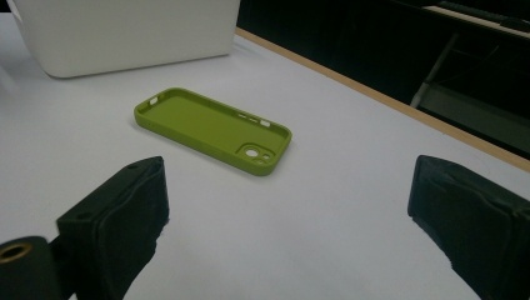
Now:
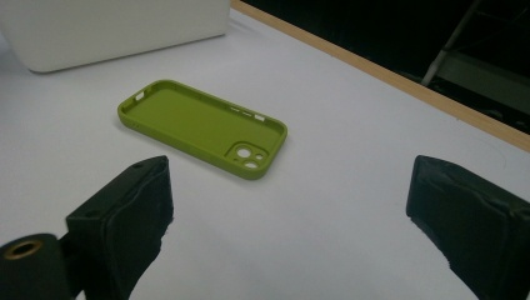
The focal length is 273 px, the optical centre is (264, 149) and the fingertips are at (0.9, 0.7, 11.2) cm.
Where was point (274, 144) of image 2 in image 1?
[280, 146]
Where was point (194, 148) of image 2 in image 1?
[206, 145]
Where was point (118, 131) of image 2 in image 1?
[133, 130]
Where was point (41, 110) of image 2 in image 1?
[60, 109]
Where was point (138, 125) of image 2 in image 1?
[153, 125]
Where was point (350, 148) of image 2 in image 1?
[349, 153]
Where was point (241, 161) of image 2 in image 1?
[250, 159]
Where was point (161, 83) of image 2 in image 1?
[173, 90]
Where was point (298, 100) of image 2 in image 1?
[299, 112]
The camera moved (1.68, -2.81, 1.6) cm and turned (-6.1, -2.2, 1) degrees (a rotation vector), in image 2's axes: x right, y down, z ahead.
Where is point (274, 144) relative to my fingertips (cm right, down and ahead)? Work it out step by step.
Match in image 1: (280, 146)
Lens distortion: small
With the camera's turn undone = (280, 146) rotated by (6.1, 2.2, -1) degrees = (290, 116)
Disparity in y = 116 - 144 = -28 px
Pixels from centre = 116 - 149 = -33 px
Depth = (focal length × move down - pixels from centre × move ahead) / disparity = (273 × (-2.81) - (-33) × 1.6) / (-28) = (-767.13 - (-52.8)) / (-28) = -714.33 / (-28) = 25.5 cm
Right of the camera = (x - centre x) × depth / focal length = (274 - 264) × 25.5 / 273 = 0.9 cm
Down from the camera = (y - centre y) × depth / focal length = (144 - 149) × 25.5 / 273 = -0.5 cm
From the fingertips = (right, down, depth) - fingertips = (0.9, -0.5, 25.5) - (0.9, 0.7, 11.2) = (0.0, -1.2, 14.3) cm
Between the fingers? no
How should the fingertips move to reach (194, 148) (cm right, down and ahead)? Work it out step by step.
Match in image 1: (206, 145)
Lens distortion: small
With the camera's turn undone = (206, 145) rotated by (6.1, 2.2, -1) degrees = (216, 117)
Disparity in y = 117 - 148 = -31 px
Pixels from centre = 117 - 149 = -32 px
Depth = (focal length × move down - pixels from centre × move ahead) / disparity = (273 × (-2.81) - (-32) × 1.6) / (-31) = (-767.13 - (-51.2)) / (-31) = -715.93 / (-31) = 23.1 cm
Right of the camera = (x - centre x) × depth / focal length = (194 - 264) × 23.1 / 273 = -5.9 cm
Down from the camera = (y - centre y) × depth / focal length = (148 - 149) × 23.1 / 273 = -0.1 cm
From the fingertips = (right, down, depth) - fingertips = (-5.9, -0.1, 23.1) - (0.9, 0.7, 11.2) = (-6.8, -0.8, 11.9) cm
Between the fingers? no
